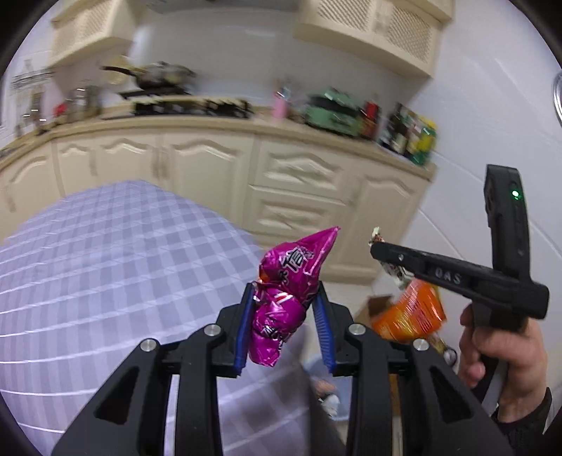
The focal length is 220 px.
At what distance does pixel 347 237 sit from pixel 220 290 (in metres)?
0.904

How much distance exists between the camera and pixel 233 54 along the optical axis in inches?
36.11

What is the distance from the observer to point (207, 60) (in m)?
0.921

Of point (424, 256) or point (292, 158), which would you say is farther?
point (292, 158)

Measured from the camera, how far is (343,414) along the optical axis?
54.1 centimetres

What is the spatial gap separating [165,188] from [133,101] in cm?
51.4

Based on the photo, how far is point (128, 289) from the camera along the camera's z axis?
18.6 cm

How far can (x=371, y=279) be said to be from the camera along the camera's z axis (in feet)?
4.054

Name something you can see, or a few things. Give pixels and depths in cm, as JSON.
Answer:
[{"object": "light blue trash bin", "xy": [328, 389], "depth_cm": 67.3}, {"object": "orange bag", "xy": [411, 312], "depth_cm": 76.8}, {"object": "purple checked cloth", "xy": [105, 267], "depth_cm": 19.8}, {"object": "crumpled magenta foil wrapper", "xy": [286, 291], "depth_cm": 10.5}]

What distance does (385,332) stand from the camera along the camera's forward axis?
82.1 cm

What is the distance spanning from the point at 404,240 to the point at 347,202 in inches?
16.32

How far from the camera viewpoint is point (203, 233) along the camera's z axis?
0.939 feet

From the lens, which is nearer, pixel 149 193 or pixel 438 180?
pixel 149 193

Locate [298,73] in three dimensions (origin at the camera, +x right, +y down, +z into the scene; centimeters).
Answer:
(9.3, -94.8, 100.6)

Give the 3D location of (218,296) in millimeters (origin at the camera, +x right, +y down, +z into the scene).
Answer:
(-66, 64, 211)

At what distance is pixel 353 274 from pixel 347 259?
0.462ft

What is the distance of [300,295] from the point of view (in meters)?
0.103

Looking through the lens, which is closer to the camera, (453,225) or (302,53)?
(453,225)
